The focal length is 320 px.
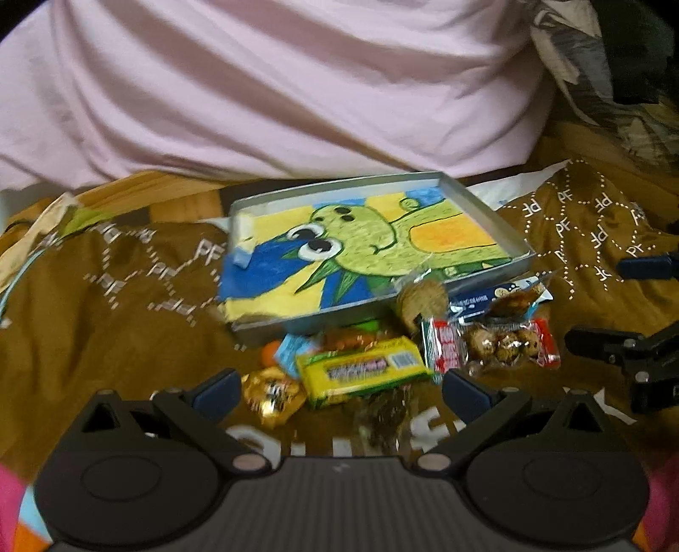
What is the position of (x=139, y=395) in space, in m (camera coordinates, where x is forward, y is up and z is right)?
(0.188, -0.074, -0.149)

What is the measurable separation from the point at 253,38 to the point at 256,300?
0.397 metres

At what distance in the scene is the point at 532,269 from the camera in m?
0.340

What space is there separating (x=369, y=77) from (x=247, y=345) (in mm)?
453

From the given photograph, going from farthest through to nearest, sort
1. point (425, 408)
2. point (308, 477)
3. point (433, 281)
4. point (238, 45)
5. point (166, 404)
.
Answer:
point (238, 45), point (433, 281), point (425, 408), point (166, 404), point (308, 477)

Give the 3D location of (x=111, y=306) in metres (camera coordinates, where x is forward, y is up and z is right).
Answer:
(0.262, -0.012, -0.239)

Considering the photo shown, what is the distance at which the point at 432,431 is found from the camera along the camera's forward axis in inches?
7.84

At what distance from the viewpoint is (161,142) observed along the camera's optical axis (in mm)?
369

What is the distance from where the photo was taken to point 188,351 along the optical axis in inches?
9.91

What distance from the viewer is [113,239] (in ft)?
0.982

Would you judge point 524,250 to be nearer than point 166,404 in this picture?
No

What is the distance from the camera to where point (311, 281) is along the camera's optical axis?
36.2 centimetres

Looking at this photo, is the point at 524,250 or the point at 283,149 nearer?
the point at 524,250

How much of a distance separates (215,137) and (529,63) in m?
0.645

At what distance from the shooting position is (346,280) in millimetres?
360

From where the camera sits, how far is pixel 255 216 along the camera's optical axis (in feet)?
1.507

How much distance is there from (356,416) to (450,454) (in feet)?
0.576
